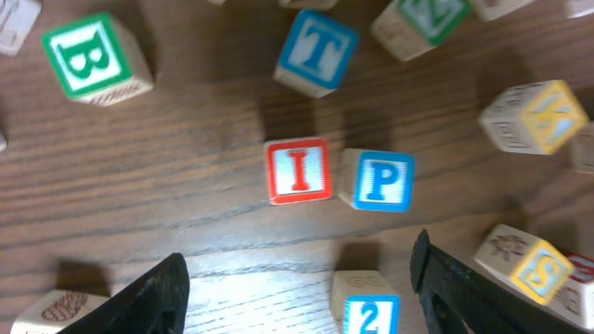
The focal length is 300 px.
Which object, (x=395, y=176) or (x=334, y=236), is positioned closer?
(x=395, y=176)

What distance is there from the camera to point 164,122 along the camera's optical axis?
0.165 metres

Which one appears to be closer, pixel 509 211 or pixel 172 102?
pixel 172 102

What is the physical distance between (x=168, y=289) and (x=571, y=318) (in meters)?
0.241

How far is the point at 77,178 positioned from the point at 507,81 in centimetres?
26.0

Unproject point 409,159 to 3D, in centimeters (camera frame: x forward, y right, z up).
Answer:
(15.2, 5.9, 0.3)

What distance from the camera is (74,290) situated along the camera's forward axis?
0.168m

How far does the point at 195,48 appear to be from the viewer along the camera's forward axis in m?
0.163

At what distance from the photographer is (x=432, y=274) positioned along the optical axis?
0.083m

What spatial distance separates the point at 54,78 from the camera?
156 mm

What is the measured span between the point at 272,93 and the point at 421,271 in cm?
12.0

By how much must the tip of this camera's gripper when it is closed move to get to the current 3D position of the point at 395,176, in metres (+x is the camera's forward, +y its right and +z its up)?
(0.058, 0.052, 0.029)

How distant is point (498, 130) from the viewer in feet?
0.589

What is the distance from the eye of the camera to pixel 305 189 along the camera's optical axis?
0.147 meters

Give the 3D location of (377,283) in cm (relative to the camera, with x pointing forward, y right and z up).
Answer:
(17.3, 4.8, -6.8)

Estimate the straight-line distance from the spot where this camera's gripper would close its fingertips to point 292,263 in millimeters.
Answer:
91

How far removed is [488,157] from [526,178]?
3.2cm

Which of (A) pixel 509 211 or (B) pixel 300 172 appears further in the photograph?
(A) pixel 509 211

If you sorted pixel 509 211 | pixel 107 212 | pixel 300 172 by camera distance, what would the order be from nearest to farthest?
1. pixel 300 172
2. pixel 107 212
3. pixel 509 211

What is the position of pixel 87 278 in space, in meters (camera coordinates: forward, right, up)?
(0.169, -0.117, -0.064)

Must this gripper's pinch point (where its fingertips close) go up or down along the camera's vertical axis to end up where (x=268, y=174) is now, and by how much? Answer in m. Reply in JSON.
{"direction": "up", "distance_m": 0.030}

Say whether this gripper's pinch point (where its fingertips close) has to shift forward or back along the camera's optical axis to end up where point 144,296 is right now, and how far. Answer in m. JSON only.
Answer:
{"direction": "back", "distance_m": 0.025}

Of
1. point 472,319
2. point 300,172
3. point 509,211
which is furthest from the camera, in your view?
point 509,211

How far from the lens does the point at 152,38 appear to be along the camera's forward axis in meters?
0.160

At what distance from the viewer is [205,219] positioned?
173 mm

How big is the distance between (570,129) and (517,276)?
0.282 feet

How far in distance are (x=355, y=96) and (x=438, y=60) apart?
5.6 cm
